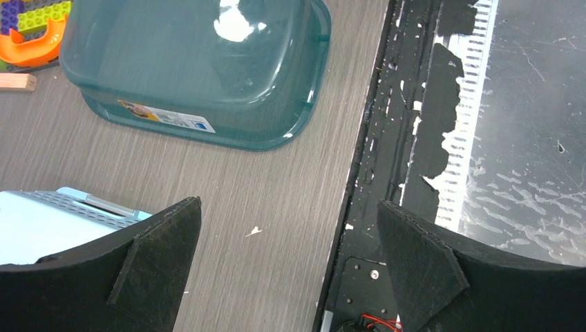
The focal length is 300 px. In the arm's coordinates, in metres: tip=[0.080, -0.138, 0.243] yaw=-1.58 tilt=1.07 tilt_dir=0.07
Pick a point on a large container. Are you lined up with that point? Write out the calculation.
Large container: at (194, 69)
Where the gripper would land if it went straight down: (318, 217)
Offset right in the picture ≈ -0.135 m
Offset up in the picture ≈ 0.167 m
Picture right, in the arm's axes = (cos(yaw), sin(yaw)) = (cos(-1.58), sin(-1.58)) = (-0.009, -1.000)
Picture up, in the arm's axes = (-sin(yaw), cos(yaw)) = (1.000, -0.009)
Move = offset right * picture right + offset up * picture up = -0.135 * (-0.009, -1.000) + 0.167 * (1.000, -0.009) = (0.168, 0.133) m
Target = tip + move = (0.080, -0.138) + (0.168, 0.133) = (0.248, -0.005) m
Distance to move = sqrt(0.168^2 + 0.133^2) = 0.214 m
Lined up (within 0.02 m)? 0.214 >= 0.02, so no
